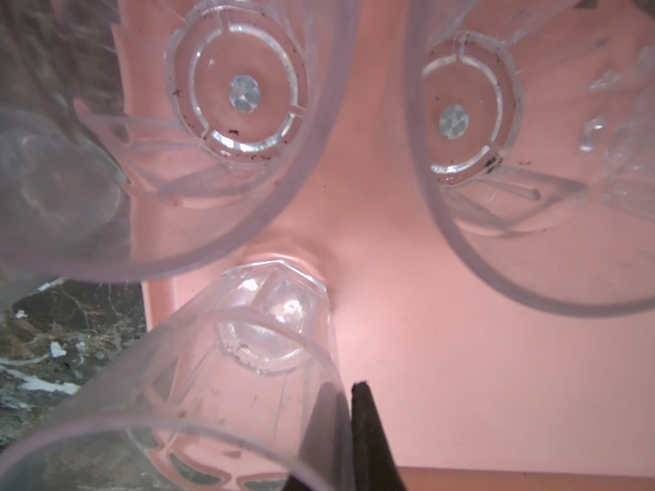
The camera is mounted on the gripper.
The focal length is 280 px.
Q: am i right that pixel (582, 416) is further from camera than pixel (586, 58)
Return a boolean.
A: true
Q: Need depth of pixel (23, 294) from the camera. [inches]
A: It's about 6.3 inches away.
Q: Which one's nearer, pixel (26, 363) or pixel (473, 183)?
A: The closer one is pixel (473, 183).
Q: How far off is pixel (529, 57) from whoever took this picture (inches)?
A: It's about 4.5 inches away.
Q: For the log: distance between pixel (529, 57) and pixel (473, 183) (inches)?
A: I'd say 2.1 inches.
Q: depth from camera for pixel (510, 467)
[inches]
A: The depth is 7.6 inches.
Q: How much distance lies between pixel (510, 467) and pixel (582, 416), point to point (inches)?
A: It's about 2.4 inches.
